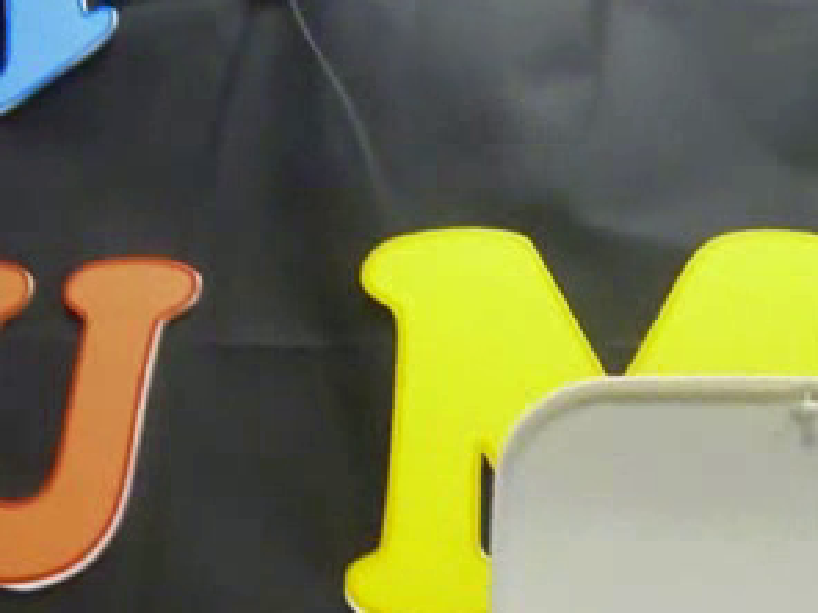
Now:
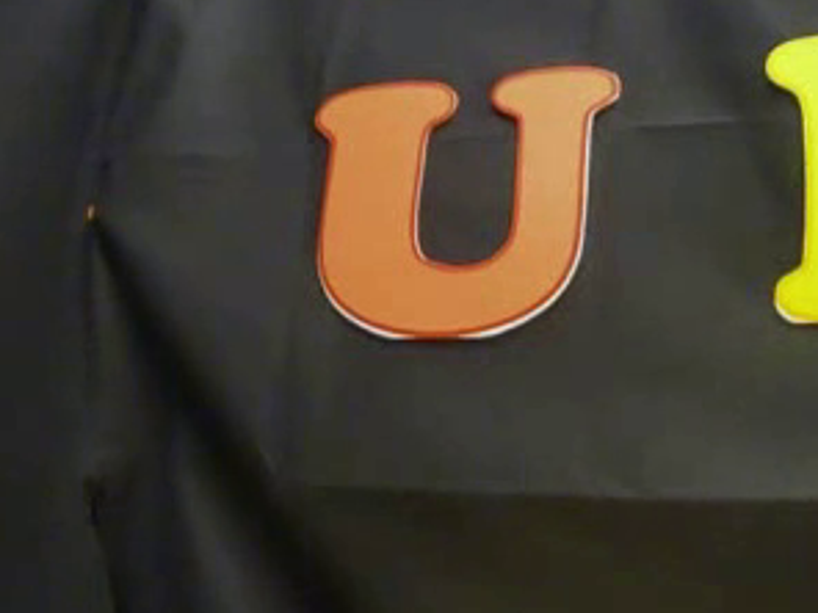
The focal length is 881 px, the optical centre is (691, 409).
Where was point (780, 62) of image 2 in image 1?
[380, 267]
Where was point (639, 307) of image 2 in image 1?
[189, 576]
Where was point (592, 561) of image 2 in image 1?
out of view
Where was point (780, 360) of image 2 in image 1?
out of view
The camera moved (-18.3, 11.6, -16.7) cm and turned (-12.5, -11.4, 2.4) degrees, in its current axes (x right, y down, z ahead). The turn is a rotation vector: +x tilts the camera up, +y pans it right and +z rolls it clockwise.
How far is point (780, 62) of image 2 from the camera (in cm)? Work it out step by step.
Match in image 1: (380, 267)
Lens distortion: too large to triangulate
Depth: about 73.3 cm
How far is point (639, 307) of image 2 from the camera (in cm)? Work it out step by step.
Match in image 1: (189, 576)
Lens distortion: too large to triangulate
Depth: about 74.0 cm
